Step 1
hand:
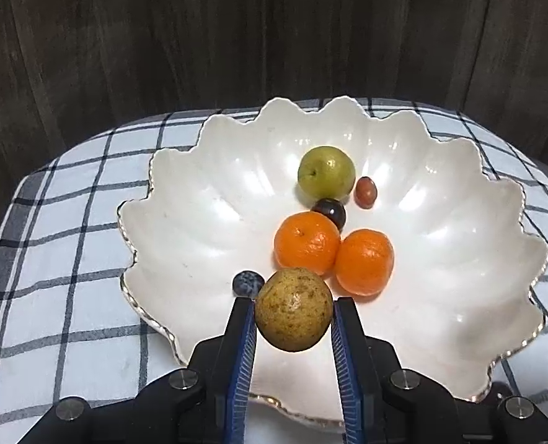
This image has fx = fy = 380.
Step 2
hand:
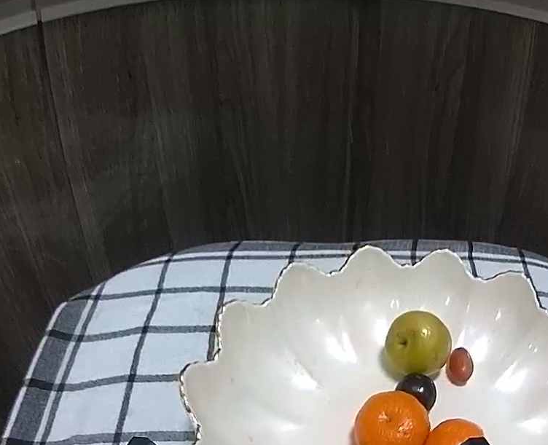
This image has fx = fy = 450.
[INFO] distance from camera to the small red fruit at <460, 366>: 11.6 inches
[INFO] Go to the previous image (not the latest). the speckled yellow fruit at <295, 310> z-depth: 4.3 inches
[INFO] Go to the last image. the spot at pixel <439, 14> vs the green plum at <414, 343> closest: the green plum at <414, 343>
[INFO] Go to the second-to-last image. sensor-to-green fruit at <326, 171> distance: 11.7 inches
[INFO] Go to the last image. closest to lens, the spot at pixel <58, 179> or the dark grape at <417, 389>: the dark grape at <417, 389>
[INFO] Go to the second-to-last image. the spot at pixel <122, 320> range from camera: 9.8 inches
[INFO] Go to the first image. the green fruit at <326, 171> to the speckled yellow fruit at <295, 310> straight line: 7.9 inches
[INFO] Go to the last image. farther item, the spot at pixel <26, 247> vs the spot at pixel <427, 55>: the spot at pixel <427, 55>
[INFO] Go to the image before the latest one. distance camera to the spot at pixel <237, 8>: 22.7 inches
